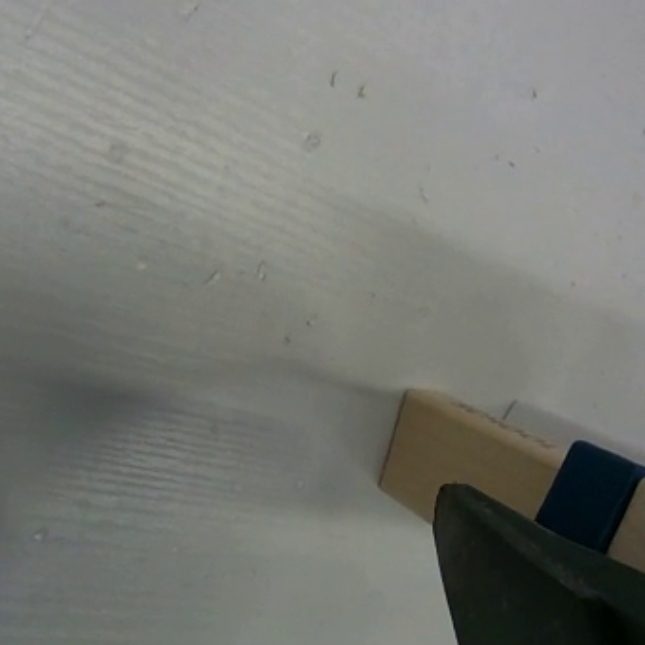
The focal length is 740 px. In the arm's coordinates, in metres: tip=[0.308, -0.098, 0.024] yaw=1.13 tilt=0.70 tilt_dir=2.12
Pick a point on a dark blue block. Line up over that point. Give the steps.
Dark blue block: pixel (585, 503)
Where the gripper would land: (143, 474)
Offset right in the picture ≈ 0.077 m
Offset up in the picture ≈ 0.004 m
Picture right, in the arm's axes = (cos(yaw), sin(yaw)) = (cos(1.13), sin(1.13)) = (0.427, 0.904)
Picture up, in the arm's axes = (-sin(yaw), cos(yaw)) = (-0.904, 0.427)
Move = offset right · picture right + offset up · picture up = 0.077 · (0.427, 0.904) + 0.004 · (-0.904, 0.427) = (0.029, 0.071) m
Goal = tip + move = (0.308, -0.098) + (0.029, 0.071) = (0.337, -0.027) m
Distance to move = √(0.029² + 0.071²) = 0.077 m
Lined up to begin with (within 0.02 m)? 0.077 ≥ 0.02, so no
